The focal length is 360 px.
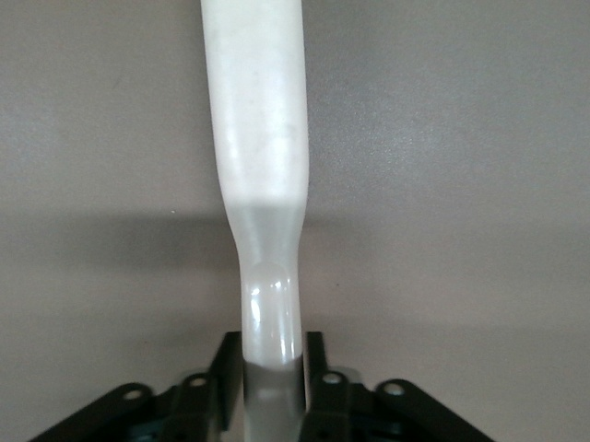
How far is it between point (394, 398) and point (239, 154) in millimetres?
99

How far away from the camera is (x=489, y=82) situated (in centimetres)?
18.1

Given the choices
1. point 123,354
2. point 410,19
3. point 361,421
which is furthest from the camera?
point 123,354

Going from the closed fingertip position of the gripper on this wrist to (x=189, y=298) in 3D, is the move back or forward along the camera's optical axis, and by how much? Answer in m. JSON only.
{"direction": "forward", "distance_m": 0.031}

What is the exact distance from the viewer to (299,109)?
0.144m

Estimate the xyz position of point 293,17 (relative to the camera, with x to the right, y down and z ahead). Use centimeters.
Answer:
(-0.1, -8.2, 14.1)

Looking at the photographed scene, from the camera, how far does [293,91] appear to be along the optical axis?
0.464ft

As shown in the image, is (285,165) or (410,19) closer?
(285,165)

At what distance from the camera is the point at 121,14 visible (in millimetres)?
179

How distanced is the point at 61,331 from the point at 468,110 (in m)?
0.251

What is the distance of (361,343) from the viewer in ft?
0.644

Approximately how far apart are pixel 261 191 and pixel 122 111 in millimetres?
102

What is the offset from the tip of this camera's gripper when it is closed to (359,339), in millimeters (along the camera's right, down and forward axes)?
(45, 5, 32)

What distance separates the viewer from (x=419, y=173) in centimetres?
18.6

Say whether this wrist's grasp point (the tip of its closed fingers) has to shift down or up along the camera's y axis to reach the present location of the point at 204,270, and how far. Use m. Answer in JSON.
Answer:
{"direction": "up", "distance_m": 0.034}

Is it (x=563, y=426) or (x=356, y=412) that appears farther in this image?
(x=563, y=426)

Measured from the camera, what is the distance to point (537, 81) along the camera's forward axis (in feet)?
0.592

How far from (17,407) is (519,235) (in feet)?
0.971

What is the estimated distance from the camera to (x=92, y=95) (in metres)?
0.184

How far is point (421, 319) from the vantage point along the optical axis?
0.194 metres

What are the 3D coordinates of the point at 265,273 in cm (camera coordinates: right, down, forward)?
(-1.2, 2.0, 13.8)

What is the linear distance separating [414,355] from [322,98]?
148mm

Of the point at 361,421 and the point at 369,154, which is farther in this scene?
the point at 369,154

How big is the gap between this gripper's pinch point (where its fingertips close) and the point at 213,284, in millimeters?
53

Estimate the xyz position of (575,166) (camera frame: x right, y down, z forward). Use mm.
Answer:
(146, -29, 185)

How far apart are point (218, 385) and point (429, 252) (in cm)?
12.6

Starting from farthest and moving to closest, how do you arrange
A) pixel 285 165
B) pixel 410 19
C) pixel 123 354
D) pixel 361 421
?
pixel 123 354 > pixel 410 19 > pixel 285 165 > pixel 361 421
